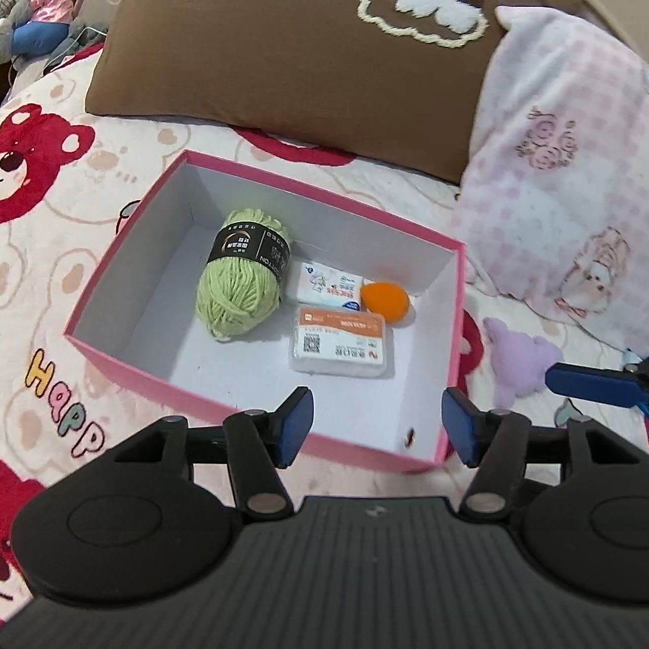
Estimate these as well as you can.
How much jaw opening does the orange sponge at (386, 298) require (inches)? About 1.4 in
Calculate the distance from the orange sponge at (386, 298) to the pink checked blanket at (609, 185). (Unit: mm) About 309 mm
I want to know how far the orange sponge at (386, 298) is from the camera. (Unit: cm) About 37.6 cm
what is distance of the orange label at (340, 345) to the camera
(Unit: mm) About 337 mm
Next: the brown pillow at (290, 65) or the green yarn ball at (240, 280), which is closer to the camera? The green yarn ball
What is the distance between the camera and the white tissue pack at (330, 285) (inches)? About 14.8 in
